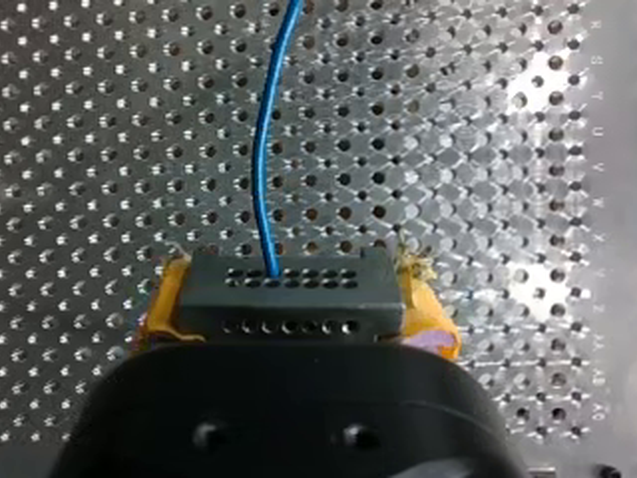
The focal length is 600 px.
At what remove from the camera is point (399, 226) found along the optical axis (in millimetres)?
355

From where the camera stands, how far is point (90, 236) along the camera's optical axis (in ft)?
1.184

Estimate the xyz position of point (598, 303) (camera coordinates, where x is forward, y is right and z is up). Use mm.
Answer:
(362, 165, -38)

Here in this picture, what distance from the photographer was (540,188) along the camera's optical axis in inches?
13.95

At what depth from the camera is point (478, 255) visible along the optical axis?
0.355 m

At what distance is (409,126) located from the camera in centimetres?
36.1

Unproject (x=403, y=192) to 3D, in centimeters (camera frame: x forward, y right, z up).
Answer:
(35.6, 5.0, 2.8)

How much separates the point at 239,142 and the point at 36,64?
0.133 m

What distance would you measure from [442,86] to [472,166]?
0.051 metres

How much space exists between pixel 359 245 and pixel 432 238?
0.043 m

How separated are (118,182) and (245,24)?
0.123 metres

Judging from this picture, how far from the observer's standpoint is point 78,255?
14.29 inches

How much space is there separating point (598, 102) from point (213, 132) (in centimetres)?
22.6

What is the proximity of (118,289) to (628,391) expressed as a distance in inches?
12.28

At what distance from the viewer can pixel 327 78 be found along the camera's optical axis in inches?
14.31

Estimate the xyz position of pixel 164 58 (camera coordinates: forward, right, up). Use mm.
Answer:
(366, -94, 110)

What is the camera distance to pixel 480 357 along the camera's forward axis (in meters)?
0.365

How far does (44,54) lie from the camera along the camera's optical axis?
0.363m
